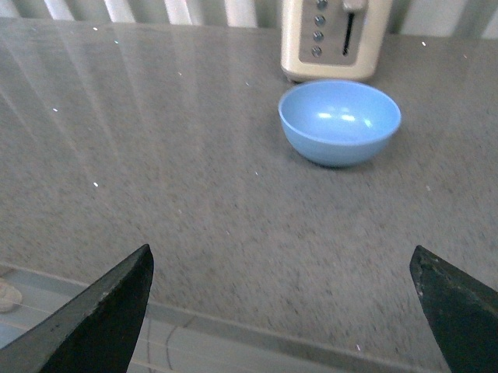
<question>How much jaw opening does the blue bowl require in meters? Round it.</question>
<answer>Around 0.12 m</answer>
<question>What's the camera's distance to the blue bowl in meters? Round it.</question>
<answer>Around 0.41 m</answer>
